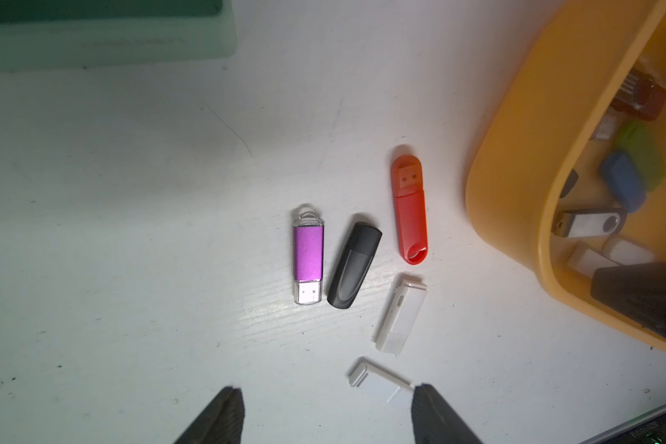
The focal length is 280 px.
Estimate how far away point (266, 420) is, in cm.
19.8
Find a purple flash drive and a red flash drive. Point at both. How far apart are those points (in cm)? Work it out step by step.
Purple flash drive: at (308, 226), depth ≈ 15.1 cm
Red flash drive: at (406, 168), depth ≈ 15.3 cm
Gap across the image ≈ 6.2 cm
Depth gap = 15.3 - 15.1 = 0.2 cm
Total distance = sqrt(gap across the image^2 + depth gap^2) = sqrt(6.2^2 + 0.2^2) = 6.2 cm
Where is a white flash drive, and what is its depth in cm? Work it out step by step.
Pixel: (409, 292)
Edges: (387, 352), (414, 281)
Apparent size = sqrt((414 - 387)^2 + (352 - 281)^2) = 76 px
True size ≈ 5.2 cm
Distance from the camera = focal length * true size / apparent size = 280 * 5.2 / 76 = 19.2 cm
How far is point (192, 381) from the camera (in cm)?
17.2
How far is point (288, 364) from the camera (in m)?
0.186
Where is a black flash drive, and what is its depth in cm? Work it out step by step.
Pixel: (360, 248)
Edges: (334, 306), (370, 225)
Apparent size = sqrt((370 - 334)^2 + (306 - 225)^2) = 89 px
True size ≈ 5.2 cm
Distance from the camera = focal length * true size / apparent size = 280 * 5.2 / 89 = 16.4 cm
